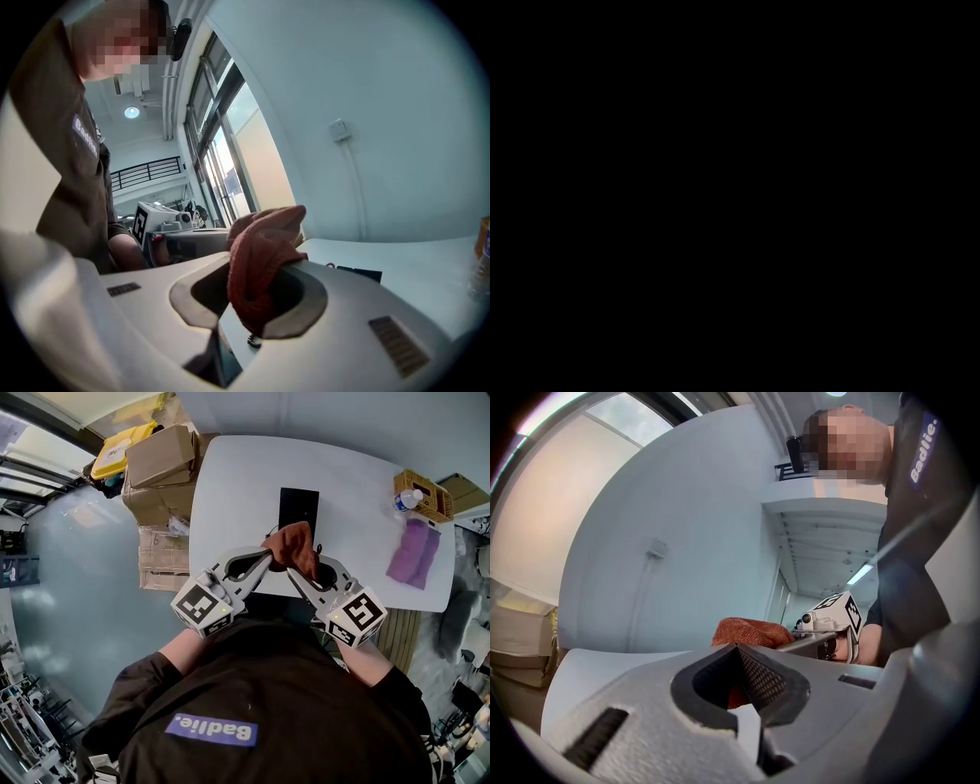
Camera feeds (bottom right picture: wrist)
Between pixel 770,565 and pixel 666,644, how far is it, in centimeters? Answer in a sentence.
The real-world distance between pixel 666,644 and pixel 770,565 is approximately 174.3 centimeters.
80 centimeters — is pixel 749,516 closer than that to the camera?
no
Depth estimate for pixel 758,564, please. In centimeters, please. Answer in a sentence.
Pixel 758,564 has a depth from the camera of 147.6 centimeters.
